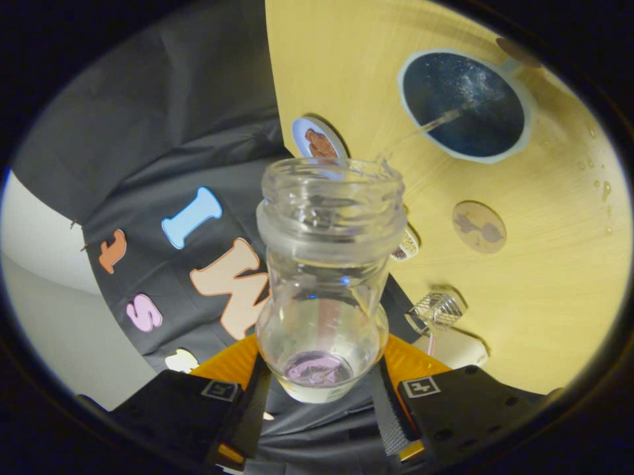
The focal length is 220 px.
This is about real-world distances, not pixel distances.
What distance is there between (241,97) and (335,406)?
4.468 feet

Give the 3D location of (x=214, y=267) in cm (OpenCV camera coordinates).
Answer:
(-35.7, 11.6, 68.5)

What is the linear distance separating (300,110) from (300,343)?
408 mm

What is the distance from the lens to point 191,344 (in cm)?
64.0

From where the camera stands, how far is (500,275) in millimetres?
192

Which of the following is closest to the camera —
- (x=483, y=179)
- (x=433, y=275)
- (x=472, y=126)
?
(x=472, y=126)

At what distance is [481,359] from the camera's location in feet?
0.78

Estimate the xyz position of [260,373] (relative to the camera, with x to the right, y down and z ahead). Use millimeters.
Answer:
(-29, 77, 85)

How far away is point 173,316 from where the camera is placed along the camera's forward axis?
0.66m

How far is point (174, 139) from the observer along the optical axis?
574 mm

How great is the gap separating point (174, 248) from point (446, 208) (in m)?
0.84

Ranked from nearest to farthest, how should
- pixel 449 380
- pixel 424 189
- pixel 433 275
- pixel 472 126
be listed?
1. pixel 449 380
2. pixel 472 126
3. pixel 424 189
4. pixel 433 275

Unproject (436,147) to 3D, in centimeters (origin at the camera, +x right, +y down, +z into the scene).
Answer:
(11.6, -10.3, 17.1)

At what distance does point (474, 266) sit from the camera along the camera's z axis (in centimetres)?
23.4

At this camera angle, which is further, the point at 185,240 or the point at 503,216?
the point at 185,240

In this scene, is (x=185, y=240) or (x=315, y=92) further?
(x=185, y=240)

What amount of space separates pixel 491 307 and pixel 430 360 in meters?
0.26

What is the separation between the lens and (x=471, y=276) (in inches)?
9.88

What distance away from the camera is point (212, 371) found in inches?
3.05

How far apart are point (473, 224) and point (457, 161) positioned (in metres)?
0.09

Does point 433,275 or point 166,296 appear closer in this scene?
point 433,275

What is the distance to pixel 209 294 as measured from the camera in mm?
672

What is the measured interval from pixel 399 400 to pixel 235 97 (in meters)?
0.88
